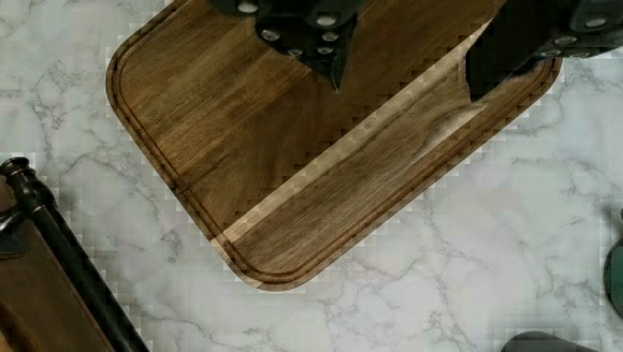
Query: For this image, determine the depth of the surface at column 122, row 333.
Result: about 370mm
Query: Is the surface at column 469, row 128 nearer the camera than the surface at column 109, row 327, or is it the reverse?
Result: the surface at column 109, row 327
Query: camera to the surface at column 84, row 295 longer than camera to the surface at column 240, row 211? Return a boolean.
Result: false
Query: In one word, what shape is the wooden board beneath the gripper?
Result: Rectangular
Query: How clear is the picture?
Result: The image is fairly clear but shows blocky compression artifacts around the edges of objects.
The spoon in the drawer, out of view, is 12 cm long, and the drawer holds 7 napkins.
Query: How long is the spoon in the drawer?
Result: 12 cm
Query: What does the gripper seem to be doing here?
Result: Hovering over a wooden board
